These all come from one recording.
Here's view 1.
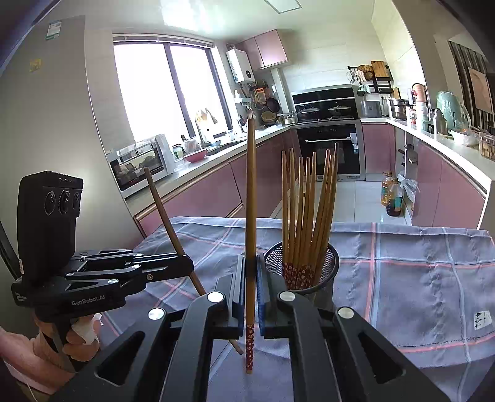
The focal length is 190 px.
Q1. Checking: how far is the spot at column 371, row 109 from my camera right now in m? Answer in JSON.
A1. {"result_m": 1.68}

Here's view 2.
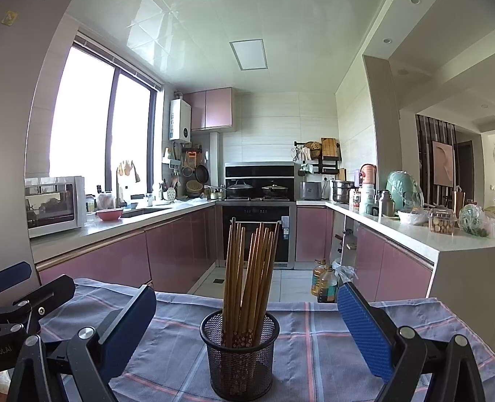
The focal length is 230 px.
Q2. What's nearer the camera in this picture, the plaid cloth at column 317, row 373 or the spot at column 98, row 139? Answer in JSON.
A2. {"result": "plaid cloth at column 317, row 373"}

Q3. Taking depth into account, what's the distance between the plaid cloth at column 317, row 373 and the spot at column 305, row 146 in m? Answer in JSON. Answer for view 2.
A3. {"result_m": 2.90}

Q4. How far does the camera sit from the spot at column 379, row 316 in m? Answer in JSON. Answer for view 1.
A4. {"result_m": 0.18}

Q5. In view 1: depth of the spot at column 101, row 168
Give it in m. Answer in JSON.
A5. {"result_m": 0.48}

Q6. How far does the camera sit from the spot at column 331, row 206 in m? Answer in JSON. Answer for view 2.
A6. {"result_m": 2.04}

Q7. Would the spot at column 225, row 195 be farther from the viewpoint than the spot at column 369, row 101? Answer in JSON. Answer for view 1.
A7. {"result": false}

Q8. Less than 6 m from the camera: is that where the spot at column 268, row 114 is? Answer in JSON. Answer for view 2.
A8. {"result": true}

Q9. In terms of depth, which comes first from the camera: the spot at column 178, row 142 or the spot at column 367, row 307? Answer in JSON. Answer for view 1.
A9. {"result": "spot at column 367, row 307"}

